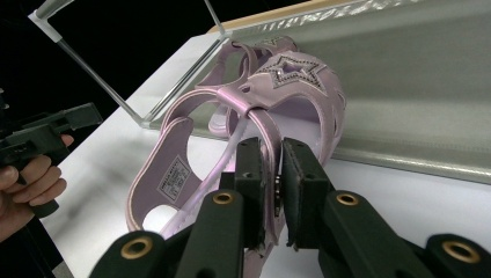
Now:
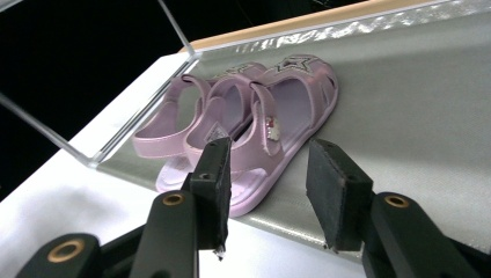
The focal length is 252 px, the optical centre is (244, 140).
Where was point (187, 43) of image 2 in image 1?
[218, 23]
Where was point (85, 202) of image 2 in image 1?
[142, 150]
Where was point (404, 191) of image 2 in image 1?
[399, 118]
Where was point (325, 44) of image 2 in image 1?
[344, 20]
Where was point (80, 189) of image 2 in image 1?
[135, 142]
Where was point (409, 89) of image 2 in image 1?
[409, 51]
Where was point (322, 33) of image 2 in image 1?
[341, 11]
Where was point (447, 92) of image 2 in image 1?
[438, 51]
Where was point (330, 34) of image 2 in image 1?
[348, 11]
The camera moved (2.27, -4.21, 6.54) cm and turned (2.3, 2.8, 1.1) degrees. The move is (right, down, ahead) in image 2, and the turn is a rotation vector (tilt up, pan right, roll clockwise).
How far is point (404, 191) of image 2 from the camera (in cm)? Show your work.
Same point in image 1: (399, 118)
Lens distortion: small
Corrected for the turn = (399, 118) rotated by (-2.3, -2.8, -1.1) degrees = (382, 126)
Shift in y = 126 − 191 = -65 px
Pixels from centre = 126 − 140 = -14 px
Depth = (focal length × move down − pixels from centre × move ahead) ÷ shift = (252 × (-4.21) − (-14) × 6.54) ÷ (-65) = (-1060.92 − (-91.56)) ÷ (-65) = -969.36 ÷ (-65) = 14.9 cm
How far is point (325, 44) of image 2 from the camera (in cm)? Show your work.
Same point in image 1: (344, 20)
Lens distortion: small
Corrected for the turn = (344, 20) rotated by (-2.3, -2.8, -1.1) degrees = (326, 32)
Shift in y = 32 − 44 = -12 px
Pixels from centre = 32 − 140 = -108 px
Depth = (focal length × move down − pixels from centre × move ahead) ÷ shift = (252 × (-4.21) − (-108) × 6.54) ÷ (-12) = (-1060.92 − (-706.32)) ÷ (-12) = -354.6 ÷ (-12) = 29.6 cm
